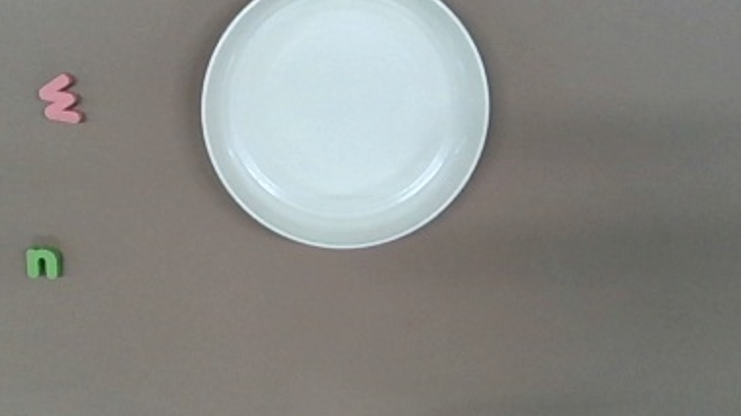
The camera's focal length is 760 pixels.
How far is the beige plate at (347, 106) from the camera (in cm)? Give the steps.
Physical size ~ 20.1 cm
Edges: (200, 108), (491, 108)
Apparent size = 491 - 200 = 291 px
Distance = focal length * physical size / apparent size = 760 * 20.1 / 291 = 52.5 cm
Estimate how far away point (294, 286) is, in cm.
58.6
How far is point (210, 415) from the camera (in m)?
0.619
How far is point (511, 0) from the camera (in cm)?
52.5
